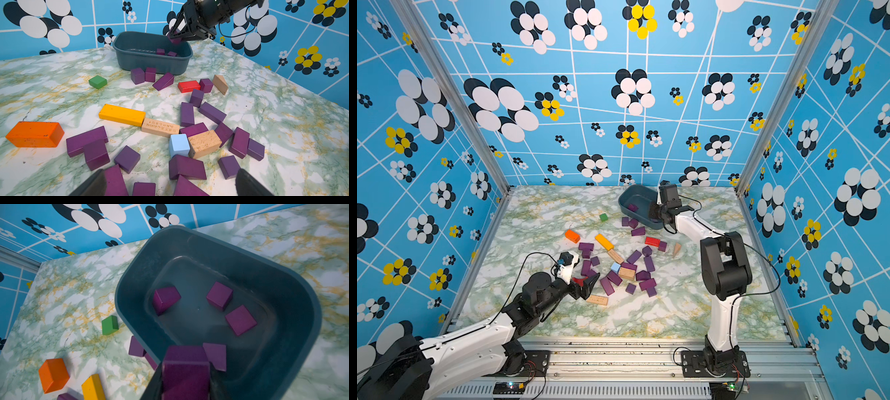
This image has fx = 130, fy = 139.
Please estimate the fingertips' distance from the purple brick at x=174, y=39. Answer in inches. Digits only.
13.1
